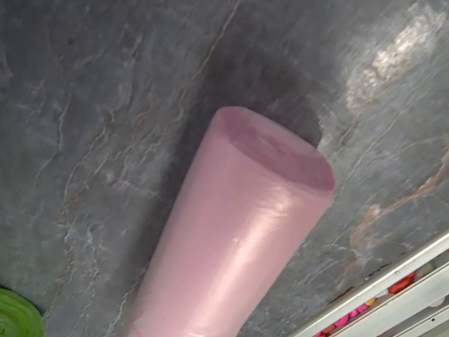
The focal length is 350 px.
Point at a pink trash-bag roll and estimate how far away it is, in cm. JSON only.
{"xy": [256, 195], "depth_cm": 11.1}
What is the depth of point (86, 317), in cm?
19.8
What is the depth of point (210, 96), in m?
0.134
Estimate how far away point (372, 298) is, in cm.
20.4
